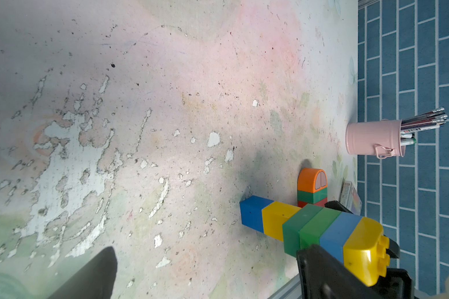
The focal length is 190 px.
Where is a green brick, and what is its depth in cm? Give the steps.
Pixel: (306, 213)
Edge pixels: (284, 249), (309, 204)
Size in pixels = √((309 - 284)² + (249 - 204)²) = 51 px
Actual size ≈ 6.2 cm
Distance = focal length · actual size / size in pixels = 190 · 6.2 / 51 = 23.1 cm
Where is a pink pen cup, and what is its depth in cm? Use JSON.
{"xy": [372, 137], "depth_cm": 52.4}
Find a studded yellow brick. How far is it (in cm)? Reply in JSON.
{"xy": [278, 212], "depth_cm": 24.6}
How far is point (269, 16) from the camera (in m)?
0.331
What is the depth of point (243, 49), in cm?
28.9
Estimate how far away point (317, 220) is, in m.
0.219
